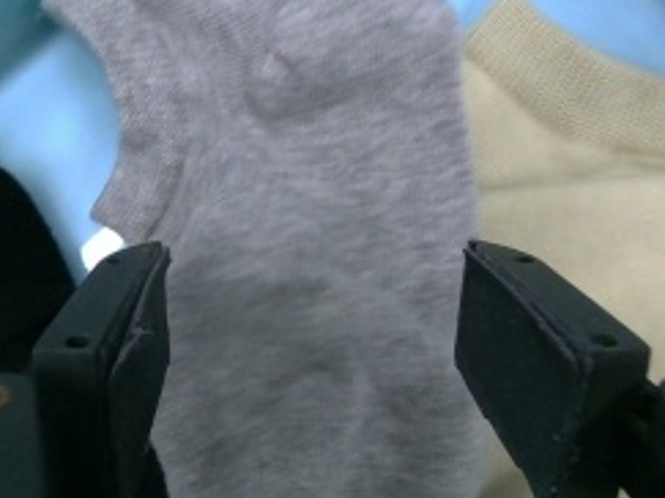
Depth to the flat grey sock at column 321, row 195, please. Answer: Roughly 0.123 m.
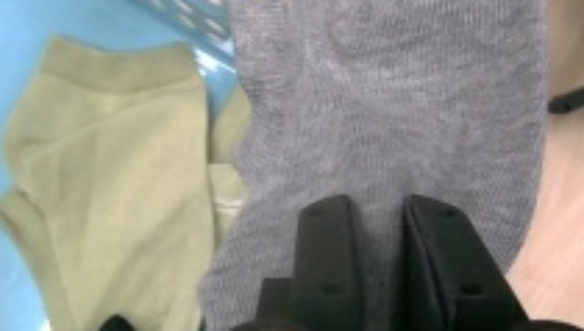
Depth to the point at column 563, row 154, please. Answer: Roughly 0.301 m.
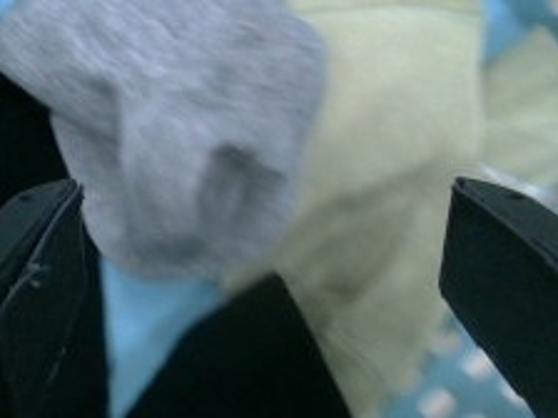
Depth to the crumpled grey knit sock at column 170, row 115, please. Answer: Roughly 0.134 m.
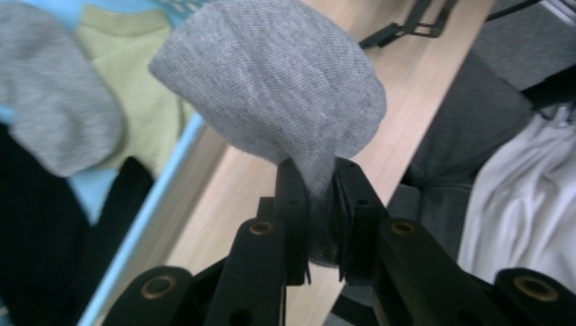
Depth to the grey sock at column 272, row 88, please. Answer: Roughly 0.093 m.
